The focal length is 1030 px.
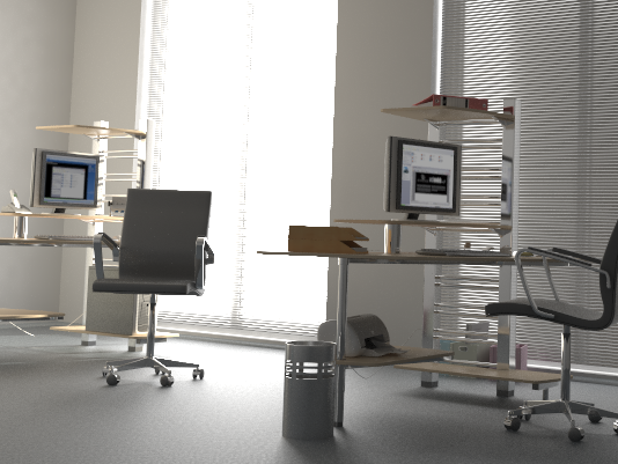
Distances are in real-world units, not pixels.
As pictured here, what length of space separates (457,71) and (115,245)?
245 centimetres

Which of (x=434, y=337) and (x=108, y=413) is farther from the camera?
(x=434, y=337)

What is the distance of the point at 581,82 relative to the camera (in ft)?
19.9

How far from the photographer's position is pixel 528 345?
20.6 ft

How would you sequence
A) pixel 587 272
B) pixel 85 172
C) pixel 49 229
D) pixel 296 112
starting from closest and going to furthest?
pixel 587 272 < pixel 85 172 < pixel 296 112 < pixel 49 229

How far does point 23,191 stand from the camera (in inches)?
339

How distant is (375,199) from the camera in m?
6.93

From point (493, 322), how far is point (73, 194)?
113 inches

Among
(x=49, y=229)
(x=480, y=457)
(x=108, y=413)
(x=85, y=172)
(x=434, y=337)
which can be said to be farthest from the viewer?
(x=49, y=229)

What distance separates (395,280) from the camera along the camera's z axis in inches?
268

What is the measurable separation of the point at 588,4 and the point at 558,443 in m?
3.04

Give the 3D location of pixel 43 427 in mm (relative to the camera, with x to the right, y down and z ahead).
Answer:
(-1059, 781, 4348)

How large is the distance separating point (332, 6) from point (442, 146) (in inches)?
100

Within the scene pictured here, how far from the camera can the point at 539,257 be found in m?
5.03

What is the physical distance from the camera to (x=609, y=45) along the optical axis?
235 inches

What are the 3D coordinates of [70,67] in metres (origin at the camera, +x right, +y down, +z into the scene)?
(-2.02, -1.40, 8.90)

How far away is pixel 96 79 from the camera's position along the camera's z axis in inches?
344

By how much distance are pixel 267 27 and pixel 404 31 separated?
4.60 feet

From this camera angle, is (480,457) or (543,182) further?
(543,182)

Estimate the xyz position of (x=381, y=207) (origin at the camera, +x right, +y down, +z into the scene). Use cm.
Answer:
(49, -16, 690)

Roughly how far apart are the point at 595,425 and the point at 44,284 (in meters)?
5.48

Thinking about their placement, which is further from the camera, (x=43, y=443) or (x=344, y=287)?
(x=344, y=287)

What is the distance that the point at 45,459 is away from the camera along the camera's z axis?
3.75m
